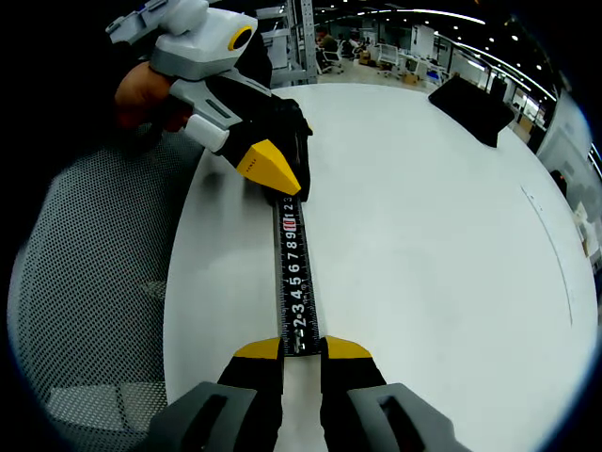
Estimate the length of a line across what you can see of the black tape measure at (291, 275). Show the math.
Physical size ≈ 2.3 cm
Endpoints: (276, 277), (310, 274)
Size in the image = √((310 - 276)² + (277 - 274)²) = 34 px
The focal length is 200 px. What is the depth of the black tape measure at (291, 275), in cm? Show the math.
Distance = focal length · physical size / size in the image = 200 · 2.3 / 34 = 13.5 cm
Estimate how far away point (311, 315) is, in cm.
11.7
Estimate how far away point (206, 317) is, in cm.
13.5
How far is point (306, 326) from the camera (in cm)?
11.2
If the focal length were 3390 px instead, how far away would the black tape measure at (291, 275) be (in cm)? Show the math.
Distance = focal length · physical size / size in the image = 3390 · 2.3 / 34 = 229.3 cm
